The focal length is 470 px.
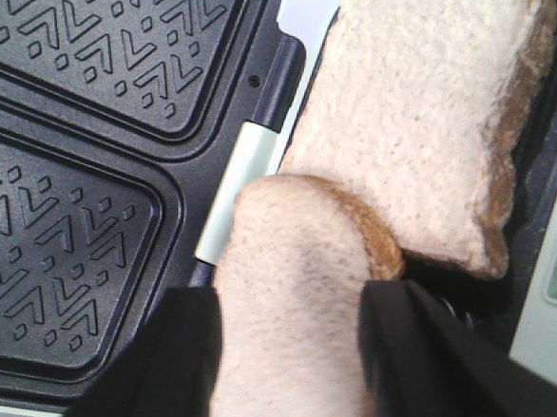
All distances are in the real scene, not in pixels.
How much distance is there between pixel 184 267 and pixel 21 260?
0.248ft

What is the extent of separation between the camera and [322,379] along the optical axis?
0.149m

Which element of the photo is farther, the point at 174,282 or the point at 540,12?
the point at 174,282

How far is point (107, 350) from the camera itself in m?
0.240

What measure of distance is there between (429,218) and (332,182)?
1.77 inches

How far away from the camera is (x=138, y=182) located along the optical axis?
236 mm

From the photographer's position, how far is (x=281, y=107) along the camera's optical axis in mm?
254

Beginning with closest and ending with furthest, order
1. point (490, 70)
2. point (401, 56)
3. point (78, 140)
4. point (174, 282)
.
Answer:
point (490, 70) → point (401, 56) → point (78, 140) → point (174, 282)

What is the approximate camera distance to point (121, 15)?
0.225m

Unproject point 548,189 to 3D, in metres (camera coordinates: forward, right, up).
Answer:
(0.133, 0.077, 0.005)

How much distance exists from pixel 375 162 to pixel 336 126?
3.2cm

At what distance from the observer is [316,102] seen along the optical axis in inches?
8.16

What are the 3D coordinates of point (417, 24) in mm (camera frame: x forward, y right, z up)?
(170, 51, 68)

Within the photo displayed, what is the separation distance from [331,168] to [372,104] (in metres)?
0.029

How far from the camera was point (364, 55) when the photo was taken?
7.46 inches

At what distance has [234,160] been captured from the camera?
24.9cm

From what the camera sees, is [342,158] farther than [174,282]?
No

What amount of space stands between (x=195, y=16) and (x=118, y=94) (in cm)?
5.7

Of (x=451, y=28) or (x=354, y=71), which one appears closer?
(x=451, y=28)

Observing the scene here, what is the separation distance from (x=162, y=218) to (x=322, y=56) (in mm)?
114

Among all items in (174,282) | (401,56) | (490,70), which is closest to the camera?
(490,70)

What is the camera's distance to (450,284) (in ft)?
0.487

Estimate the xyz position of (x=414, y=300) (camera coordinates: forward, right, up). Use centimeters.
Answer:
(9.9, 2.9, -1.9)
